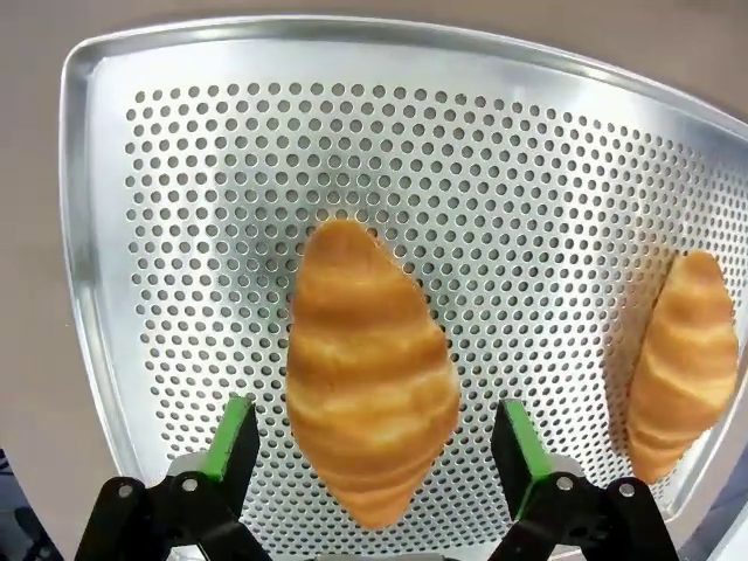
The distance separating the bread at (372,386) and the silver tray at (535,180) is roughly 108mm.
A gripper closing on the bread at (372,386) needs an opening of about 64mm.
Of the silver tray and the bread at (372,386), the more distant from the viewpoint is the silver tray.
